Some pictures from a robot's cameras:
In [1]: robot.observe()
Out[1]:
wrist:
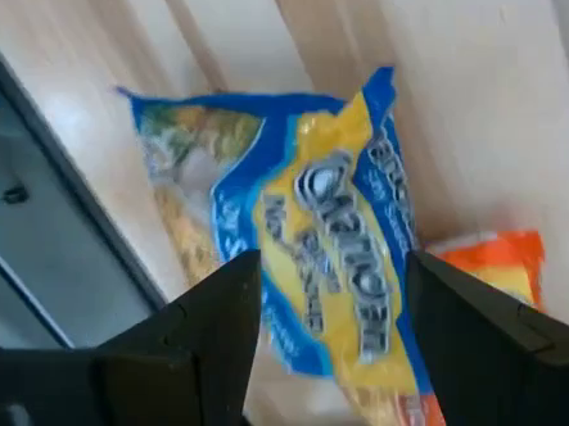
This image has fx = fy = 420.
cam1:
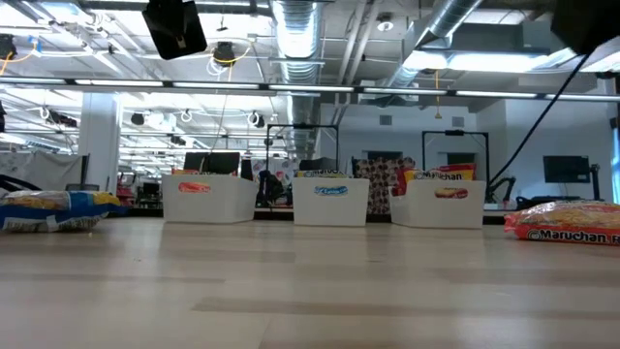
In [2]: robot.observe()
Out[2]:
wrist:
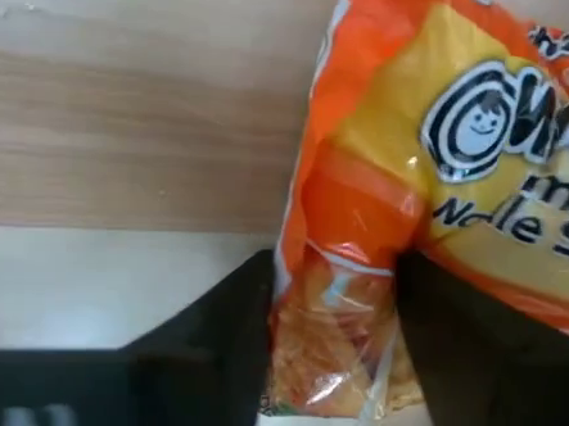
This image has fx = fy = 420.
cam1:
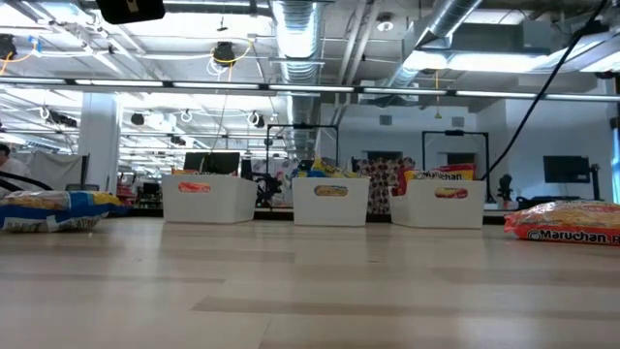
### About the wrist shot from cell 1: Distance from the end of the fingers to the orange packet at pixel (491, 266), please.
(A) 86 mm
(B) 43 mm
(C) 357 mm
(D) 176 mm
(A)

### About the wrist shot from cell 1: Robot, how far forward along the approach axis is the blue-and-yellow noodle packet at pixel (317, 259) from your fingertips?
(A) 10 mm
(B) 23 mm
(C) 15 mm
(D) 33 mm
(D)

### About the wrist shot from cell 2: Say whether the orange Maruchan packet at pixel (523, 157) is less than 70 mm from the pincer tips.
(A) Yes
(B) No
(A)

